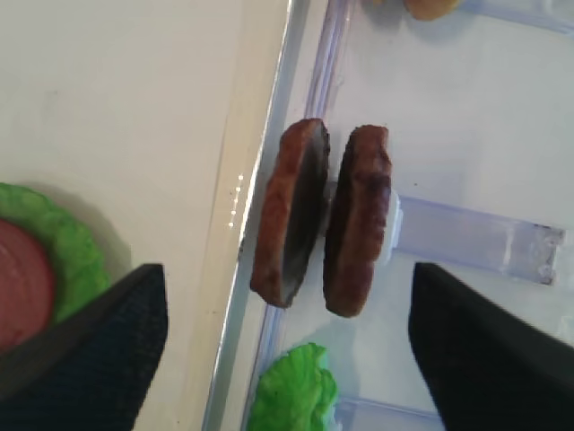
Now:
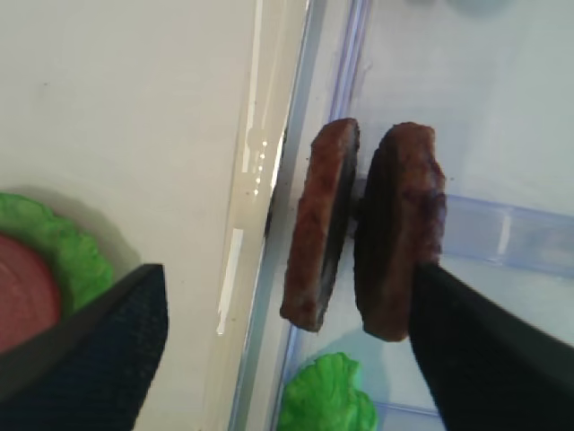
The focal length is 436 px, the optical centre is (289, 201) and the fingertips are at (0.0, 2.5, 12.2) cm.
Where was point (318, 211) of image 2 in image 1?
[283, 190]
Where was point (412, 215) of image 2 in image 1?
[361, 193]
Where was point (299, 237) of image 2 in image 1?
[266, 213]
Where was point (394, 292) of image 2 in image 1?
[347, 263]
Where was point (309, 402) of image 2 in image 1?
[282, 394]
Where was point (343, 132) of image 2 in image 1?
[307, 126]
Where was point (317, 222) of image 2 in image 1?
[281, 199]
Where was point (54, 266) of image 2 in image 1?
[51, 253]
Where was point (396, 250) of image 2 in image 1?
[349, 224]
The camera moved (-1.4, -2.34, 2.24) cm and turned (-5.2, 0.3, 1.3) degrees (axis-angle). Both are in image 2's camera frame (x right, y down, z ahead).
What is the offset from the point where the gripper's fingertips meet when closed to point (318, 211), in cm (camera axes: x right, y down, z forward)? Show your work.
In image 1: (283, 190)
Lens distortion: small
Corrected for the turn = (283, 190) rotated by (5.2, -0.3, -1.3) degrees = (280, 150)
Shift in y = 150 - 211 = -61 px
Pixels from centre = 150 - 201 = -51 px
Depth = (focal length * move down - pixels from centre * move ahead) / shift = (436 * (-2.34) - (-51) * 2.24) / (-61) = (-1020.24 - (-114.24)) / (-61) = -906 / (-61) = 14.9 cm
Right of the camera = (x - centre x) * depth / focal length = (318 - 289) * 14.9 / 436 = 1.0 cm
Down from the camera = (y - centre y) * depth / focal length = (211 - 201) * 14.9 / 436 = 0.3 cm
From the fingertips = (right, down, depth) - fingertips = (1.0, 0.3, 14.9) - (0.0, 2.5, 12.2) = (1.0, -2.2, 2.7) cm
Between the fingers? no
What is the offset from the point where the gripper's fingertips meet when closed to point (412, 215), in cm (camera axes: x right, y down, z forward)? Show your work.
In image 1: (361, 193)
Lens distortion: small
Corrected for the turn = (361, 193) rotated by (5.2, -0.3, -1.3) degrees = (358, 152)
Shift in y = 152 - 215 = -63 px
Pixels from centre = 152 - 201 = -49 px
Depth = (focal length * move down - pixels from centre * move ahead) / shift = (436 * (-2.34) - (-49) * 2.24) / (-63) = (-1020.24 - (-109.76)) / (-63) = -910.48 / (-63) = 14.5 cm
Right of the camera = (x - centre x) * depth / focal length = (412 - 289) * 14.5 / 436 = 4.1 cm
Down from the camera = (y - centre y) * depth / focal length = (215 - 201) * 14.5 / 436 = 0.5 cm
From the fingertips = (right, down, depth) - fingertips = (4.1, 0.5, 14.5) - (0.0, 2.5, 12.2) = (4.1, -2.0, 2.3) cm
Between the fingers? no
